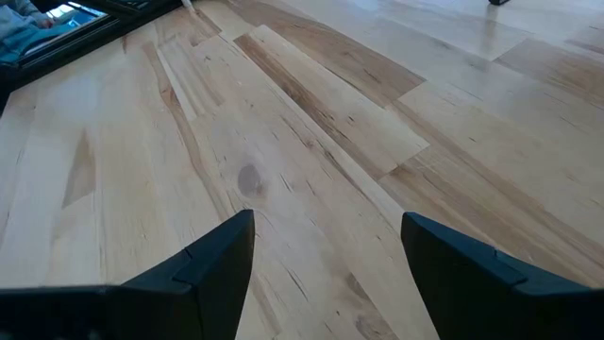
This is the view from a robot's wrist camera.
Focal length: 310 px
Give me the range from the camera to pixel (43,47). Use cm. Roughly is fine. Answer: 50
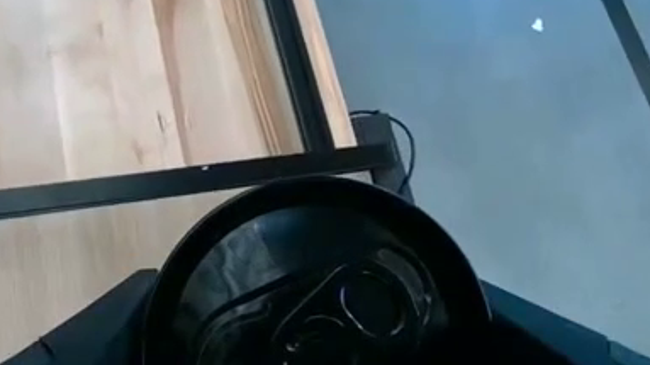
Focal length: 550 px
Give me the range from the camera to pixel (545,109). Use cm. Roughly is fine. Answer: 160
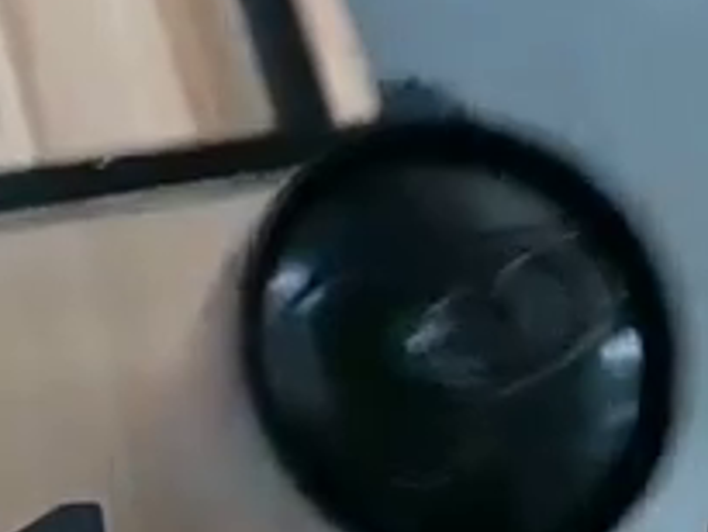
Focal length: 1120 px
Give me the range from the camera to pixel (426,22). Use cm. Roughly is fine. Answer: 153
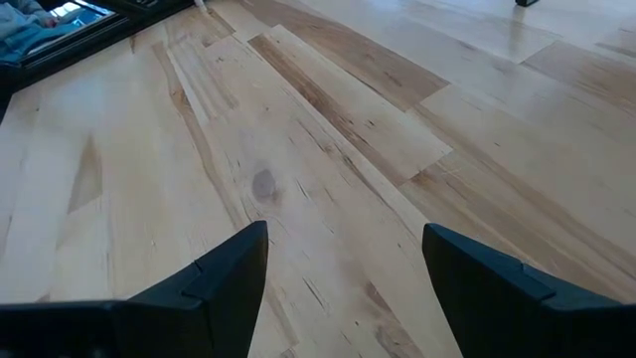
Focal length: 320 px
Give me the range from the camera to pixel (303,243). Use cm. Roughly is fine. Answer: 18
